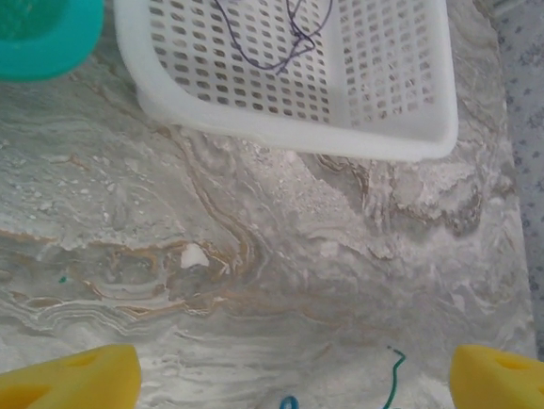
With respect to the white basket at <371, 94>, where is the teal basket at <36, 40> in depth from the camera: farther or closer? Closer.
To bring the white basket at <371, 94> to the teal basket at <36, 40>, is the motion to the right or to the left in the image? Left.
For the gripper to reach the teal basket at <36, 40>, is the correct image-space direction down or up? Up.
